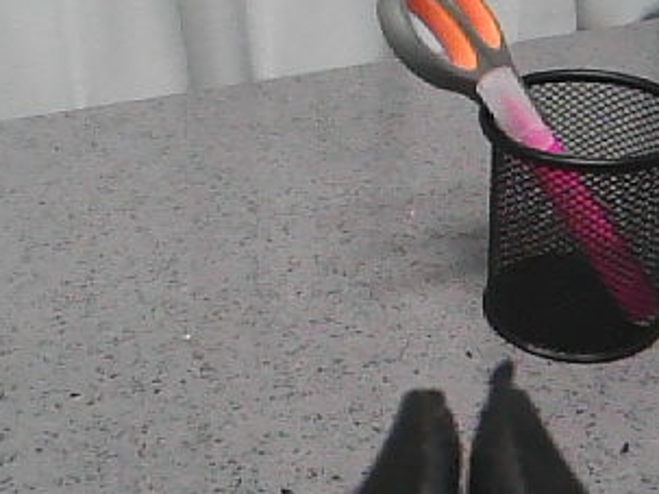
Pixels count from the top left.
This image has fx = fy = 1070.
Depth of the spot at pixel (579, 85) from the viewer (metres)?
I'd estimate 0.446 m.

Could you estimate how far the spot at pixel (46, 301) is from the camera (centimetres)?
Its depth is about 50.7 cm.

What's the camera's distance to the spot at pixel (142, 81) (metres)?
It's roughly 0.672 m from the lens.

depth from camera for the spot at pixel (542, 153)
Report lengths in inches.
Approximately 15.6 in.

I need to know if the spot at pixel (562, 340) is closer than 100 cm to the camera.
yep

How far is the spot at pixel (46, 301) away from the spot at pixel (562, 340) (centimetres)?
Around 23.2 cm.

